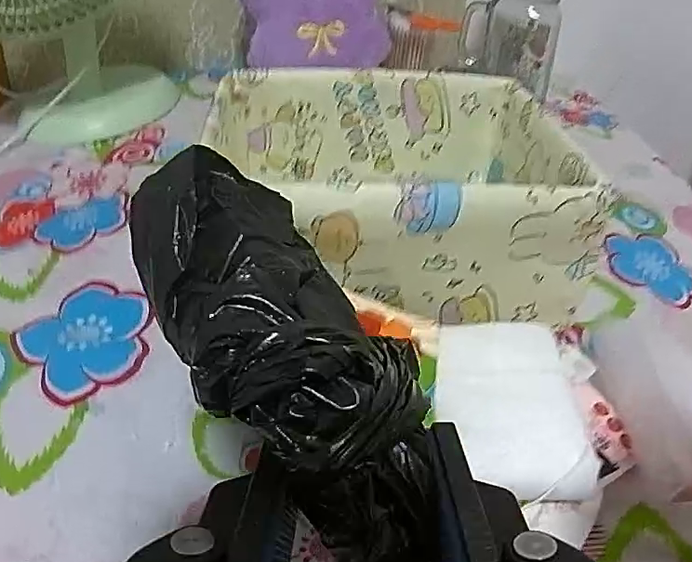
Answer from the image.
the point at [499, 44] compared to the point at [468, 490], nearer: point at [468, 490]
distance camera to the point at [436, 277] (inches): 10.4
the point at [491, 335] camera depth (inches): 10.0
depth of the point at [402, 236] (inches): 9.6
